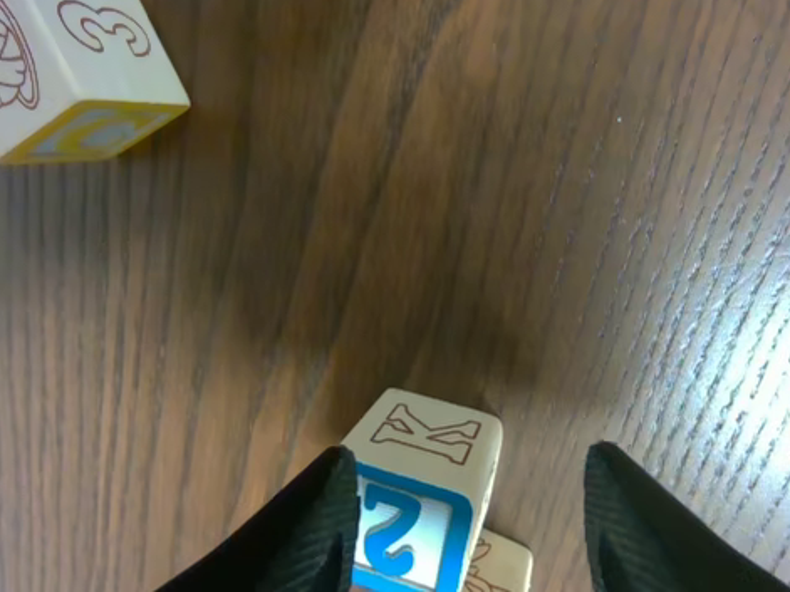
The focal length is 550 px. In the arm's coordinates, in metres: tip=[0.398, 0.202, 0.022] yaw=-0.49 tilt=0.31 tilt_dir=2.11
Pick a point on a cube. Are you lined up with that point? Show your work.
Cube: at (500, 567)
Going straight down, the gripper lands at: (481, 448)
Offset right in the picture ~ 0.002 m
Offset up in the picture ~ -0.040 m
Picture right, in the arm's axes = (cos(yaw), sin(yaw)) = (cos(-0.49), sin(-0.49)) = (0.882, -0.471)
Picture up, in the arm's axes = (-sin(yaw), cos(yaw)) = (0.471, 0.882)
Move = offset right * picture right + offset up * picture up = 0.002 * (0.882, -0.471) + (-0.040) * (0.471, 0.882) = (-0.017, -0.036) m
Goal = tip + move = (0.398, 0.202) + (-0.017, -0.036) = (0.381, 0.166) m
Distance to move = sqrt((-0.017)**2 + (-0.036)**2) = 0.040 m
Lined up (within 0.02 m)? 0.040 >= 0.02, so no
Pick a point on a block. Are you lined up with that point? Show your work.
Block: at (51, 57)
Going straight down, the gripper lands at: (481, 448)
Offset right in the picture ~ -0.079 m
Offset up in the picture ~ 0.072 m
Picture right, in the arm's axes = (cos(yaw), sin(yaw)) = (cos(-0.49), sin(-0.49)) = (0.882, -0.471)
Picture up, in the arm's axes = (-sin(yaw), cos(yaw)) = (0.471, 0.882)
Move = offset right * picture right + offset up * picture up = -0.079 * (0.882, -0.471) + 0.072 * (0.471, 0.882) = (-0.036, 0.101) m
Goal = tip + move = (0.398, 0.202) + (-0.036, 0.101) = (0.362, 0.303) m
Distance to move = sqrt((-0.036)**2 + 0.101**2) = 0.107 m
Lined up (within 0.02 m)? 0.107 >= 0.02, so no
